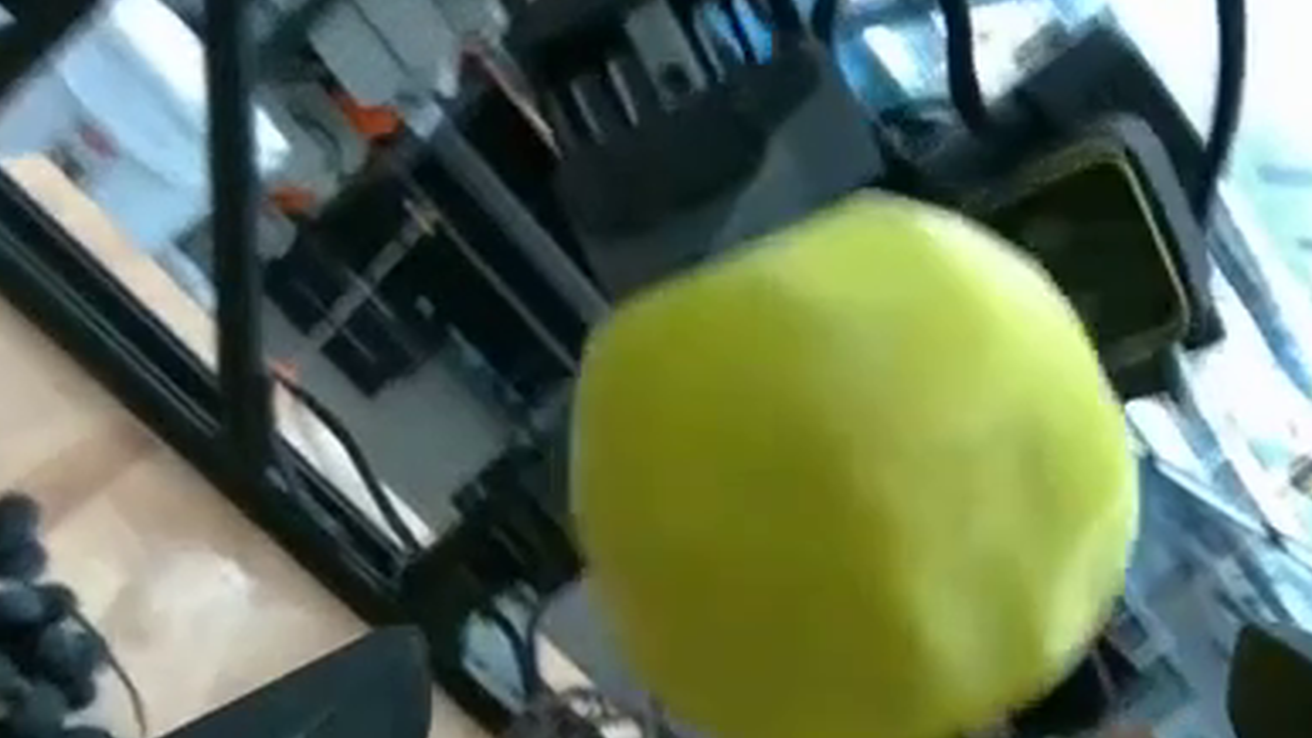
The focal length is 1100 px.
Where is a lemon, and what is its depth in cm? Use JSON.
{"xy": [854, 528], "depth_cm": 12.1}
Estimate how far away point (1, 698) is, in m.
0.34
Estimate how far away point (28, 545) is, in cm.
37.7
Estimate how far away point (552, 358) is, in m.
3.84
